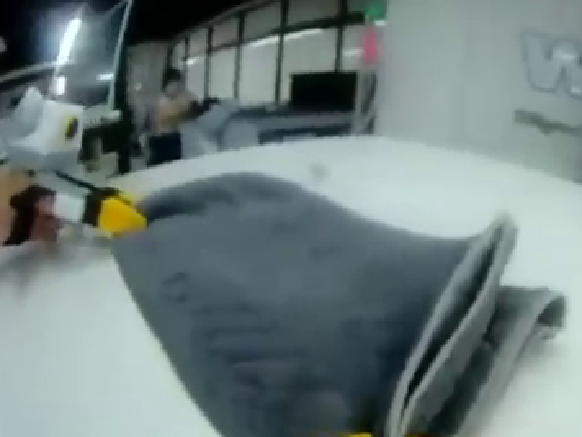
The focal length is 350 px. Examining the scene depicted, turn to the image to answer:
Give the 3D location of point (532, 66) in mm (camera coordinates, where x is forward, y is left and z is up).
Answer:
(1912, -1620, 1214)

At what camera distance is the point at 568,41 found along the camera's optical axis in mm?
1656

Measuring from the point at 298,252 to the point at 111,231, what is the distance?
0.19m

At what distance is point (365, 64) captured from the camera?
2.59 m

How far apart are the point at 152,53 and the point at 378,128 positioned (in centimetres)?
470.7

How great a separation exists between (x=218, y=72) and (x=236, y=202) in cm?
577.5

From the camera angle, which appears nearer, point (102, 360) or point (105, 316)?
point (102, 360)

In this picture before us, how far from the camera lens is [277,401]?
128mm

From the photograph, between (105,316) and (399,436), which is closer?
(399,436)

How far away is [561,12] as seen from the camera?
161.9 centimetres

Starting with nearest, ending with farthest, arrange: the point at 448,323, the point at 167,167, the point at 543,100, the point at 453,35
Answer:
the point at 448,323 → the point at 167,167 → the point at 543,100 → the point at 453,35

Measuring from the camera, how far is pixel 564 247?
296mm

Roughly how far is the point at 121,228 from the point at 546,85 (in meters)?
2.67

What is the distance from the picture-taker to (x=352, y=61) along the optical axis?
3.64 metres

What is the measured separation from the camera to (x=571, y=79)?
5.639 feet

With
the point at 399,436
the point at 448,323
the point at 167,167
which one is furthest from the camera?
the point at 167,167

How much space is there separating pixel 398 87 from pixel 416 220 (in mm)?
2555

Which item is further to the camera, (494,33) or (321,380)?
(494,33)

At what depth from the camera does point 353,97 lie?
3462mm

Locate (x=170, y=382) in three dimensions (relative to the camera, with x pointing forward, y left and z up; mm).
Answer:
(159, 67, -79)

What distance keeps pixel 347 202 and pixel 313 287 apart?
240 mm

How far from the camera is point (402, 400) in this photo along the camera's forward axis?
0.314 ft

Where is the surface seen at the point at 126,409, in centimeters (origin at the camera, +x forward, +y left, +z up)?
(14.1, 8.8, -8.7)
